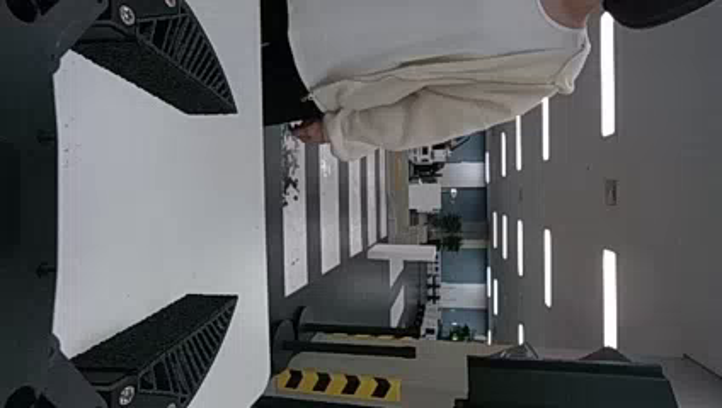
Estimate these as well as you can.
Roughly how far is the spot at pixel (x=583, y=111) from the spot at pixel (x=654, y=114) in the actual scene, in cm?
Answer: 162.5
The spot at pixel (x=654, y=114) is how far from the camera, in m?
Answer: 2.885
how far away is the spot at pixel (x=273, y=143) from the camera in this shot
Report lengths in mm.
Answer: 2387
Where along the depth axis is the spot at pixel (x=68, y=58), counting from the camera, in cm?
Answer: 35.9
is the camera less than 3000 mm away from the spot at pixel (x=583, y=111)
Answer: No.
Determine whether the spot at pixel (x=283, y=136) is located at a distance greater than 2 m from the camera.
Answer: Yes.
